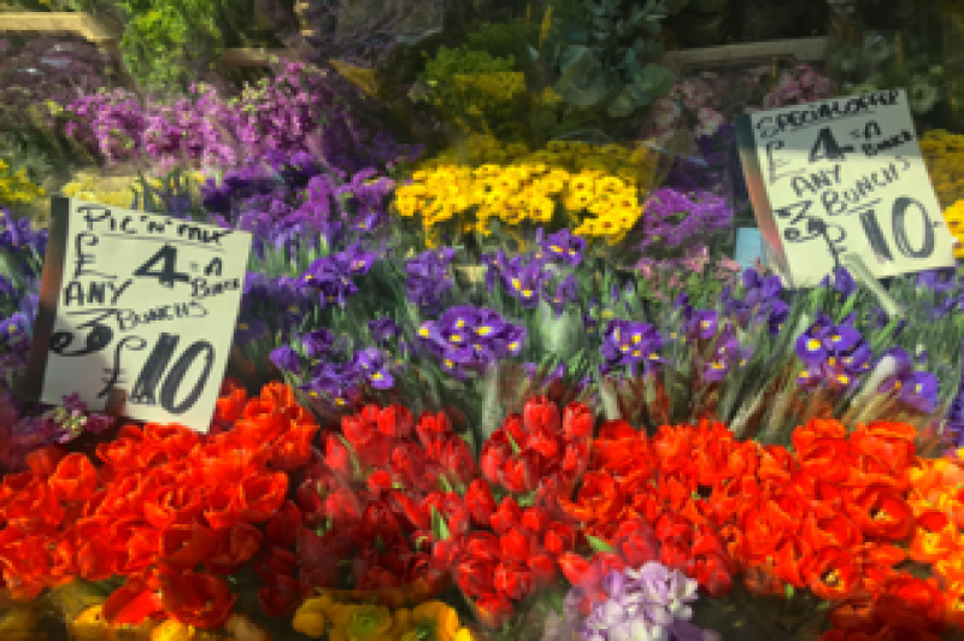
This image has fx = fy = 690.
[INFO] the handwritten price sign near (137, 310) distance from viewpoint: 73.8 centimeters
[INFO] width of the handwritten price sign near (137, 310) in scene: 26.3 centimeters
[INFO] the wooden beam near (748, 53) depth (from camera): 143.6 centimeters
